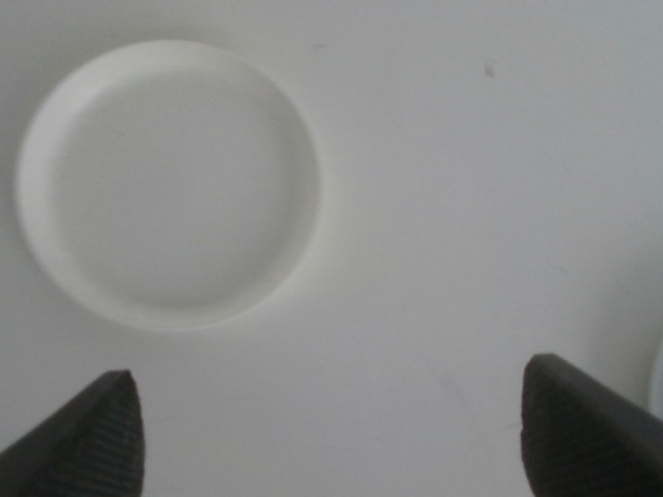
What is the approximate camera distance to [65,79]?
39.8 cm

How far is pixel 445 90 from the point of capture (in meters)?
0.417

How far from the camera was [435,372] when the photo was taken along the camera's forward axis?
1.204 ft

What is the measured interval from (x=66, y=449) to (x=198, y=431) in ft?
0.936

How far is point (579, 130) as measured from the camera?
16.37 inches

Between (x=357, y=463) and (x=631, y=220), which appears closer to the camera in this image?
(x=357, y=463)

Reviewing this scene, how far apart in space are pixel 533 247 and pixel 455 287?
5.6cm

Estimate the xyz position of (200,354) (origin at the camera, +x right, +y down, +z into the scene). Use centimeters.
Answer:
(-7.7, 6.2, 36.8)

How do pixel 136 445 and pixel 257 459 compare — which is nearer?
pixel 136 445

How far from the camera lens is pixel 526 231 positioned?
392mm

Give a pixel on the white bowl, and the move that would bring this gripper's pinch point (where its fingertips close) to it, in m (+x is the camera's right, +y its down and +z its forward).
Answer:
(167, 180), offset (-0.104, -0.074, 0.270)

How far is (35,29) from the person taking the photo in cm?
40.8

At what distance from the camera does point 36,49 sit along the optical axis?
0.405m

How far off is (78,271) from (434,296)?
21.5 centimetres

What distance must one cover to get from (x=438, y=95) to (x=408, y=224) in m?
0.093

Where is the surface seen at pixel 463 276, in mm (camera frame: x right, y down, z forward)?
(80, 17, 382)

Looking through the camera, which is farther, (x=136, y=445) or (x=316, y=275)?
(x=316, y=275)

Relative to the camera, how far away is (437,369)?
36.8cm
